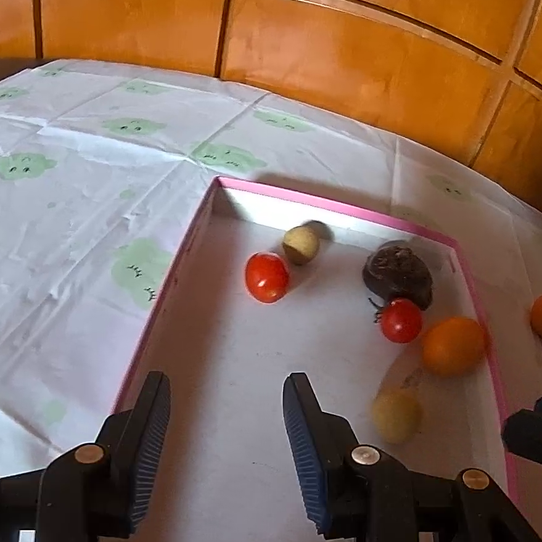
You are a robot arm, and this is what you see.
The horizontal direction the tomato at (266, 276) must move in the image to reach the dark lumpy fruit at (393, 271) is right.
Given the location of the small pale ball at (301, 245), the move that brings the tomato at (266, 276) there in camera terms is 2.5 cm right, 1.9 cm up and 2.7 cm forward.
